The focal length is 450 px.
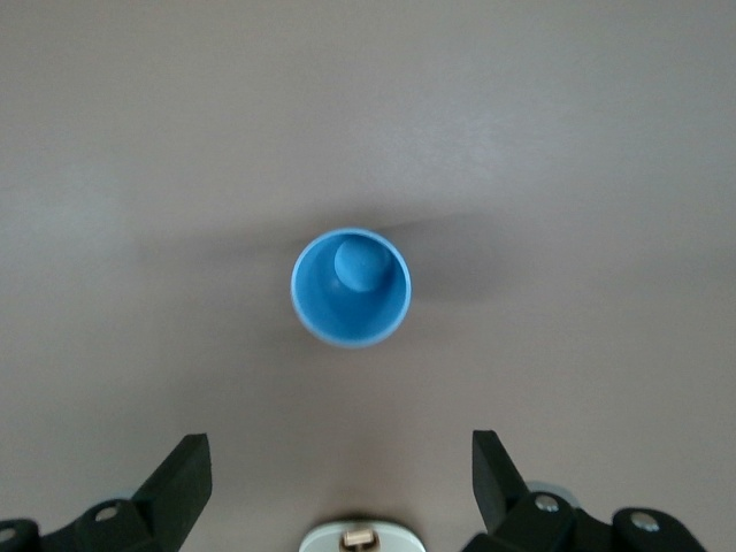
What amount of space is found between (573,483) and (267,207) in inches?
15.96

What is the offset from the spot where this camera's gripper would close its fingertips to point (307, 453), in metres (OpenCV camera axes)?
(-0.054, 0.121, 0.293)

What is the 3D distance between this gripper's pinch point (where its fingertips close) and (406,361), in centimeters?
27.1

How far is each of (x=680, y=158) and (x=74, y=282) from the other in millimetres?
572

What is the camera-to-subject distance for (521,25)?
0.365m

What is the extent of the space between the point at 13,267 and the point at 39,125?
0.142 m

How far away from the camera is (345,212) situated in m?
0.406

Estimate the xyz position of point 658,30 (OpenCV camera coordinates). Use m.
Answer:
(0.234, -0.202, 0.359)

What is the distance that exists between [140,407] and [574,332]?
1.442ft

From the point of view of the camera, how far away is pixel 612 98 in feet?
1.220

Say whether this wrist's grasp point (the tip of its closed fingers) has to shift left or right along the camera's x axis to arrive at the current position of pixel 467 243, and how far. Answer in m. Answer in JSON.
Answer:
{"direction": "right", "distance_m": 0.098}

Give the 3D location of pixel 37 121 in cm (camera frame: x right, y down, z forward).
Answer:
(-30.8, -14.5, 40.7)

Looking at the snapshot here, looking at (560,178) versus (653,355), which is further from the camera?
(653,355)

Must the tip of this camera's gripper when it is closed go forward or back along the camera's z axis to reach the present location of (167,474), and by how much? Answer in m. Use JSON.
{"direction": "back", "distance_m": 0.042}

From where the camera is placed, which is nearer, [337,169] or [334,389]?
[337,169]

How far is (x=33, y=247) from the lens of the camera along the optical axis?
17.00 inches

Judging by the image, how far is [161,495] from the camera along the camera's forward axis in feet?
0.376

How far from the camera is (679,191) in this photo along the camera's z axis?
383 mm

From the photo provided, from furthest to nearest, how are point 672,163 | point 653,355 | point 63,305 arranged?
point 63,305, point 653,355, point 672,163

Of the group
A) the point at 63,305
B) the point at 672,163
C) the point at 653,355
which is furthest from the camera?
the point at 63,305

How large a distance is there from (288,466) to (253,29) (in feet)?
1.372

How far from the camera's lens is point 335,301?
0.395 m

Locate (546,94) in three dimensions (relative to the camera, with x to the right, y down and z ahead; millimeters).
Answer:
(149, -155, 375)

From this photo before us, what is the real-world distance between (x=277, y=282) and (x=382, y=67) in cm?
21.3

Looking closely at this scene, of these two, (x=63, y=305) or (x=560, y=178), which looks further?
(x=63, y=305)

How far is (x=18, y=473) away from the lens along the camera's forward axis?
1.591ft

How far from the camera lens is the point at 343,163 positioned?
397 mm
